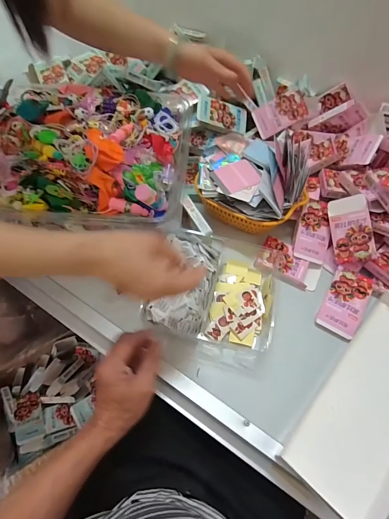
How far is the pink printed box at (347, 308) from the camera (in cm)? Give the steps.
Edges: (359, 273), (333, 332)
True span ≈ 11.3 cm
Span in the image = √((359 − 333)² + (332 − 273)²) = 64 px
Focal length ≈ 300 px
Depth = focal length × true span ÷ span in the image = 300 × 11.3 ÷ 64 = 53.0 cm
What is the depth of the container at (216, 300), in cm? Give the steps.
Edges: (143, 305), (268, 345)
True span ≈ 22.8 cm
Span in the image = √((268 − 143)² + (345 − 305)²) = 131 px
Depth = focal length × true span ÷ span in the image = 300 × 22.8 ÷ 131 = 52.2 cm
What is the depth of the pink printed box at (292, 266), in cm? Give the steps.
Edges: (261, 249), (319, 278)
True span ≈ 12.1 cm
Span in the image = √((319 − 261)² + (278 − 249)²) = 65 px
Depth = focal length × true span ÷ span in the image = 300 × 12.1 ÷ 65 = 55.8 cm
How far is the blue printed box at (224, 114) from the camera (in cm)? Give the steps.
Edges: (196, 109), (246, 124)
True span ≈ 12.0 cm
Span in the image = √((246 − 196)² + (124 − 109)²) = 52 px
Depth = focal length × true span ÷ span in the image = 300 × 12.0 ÷ 52 = 69.2 cm
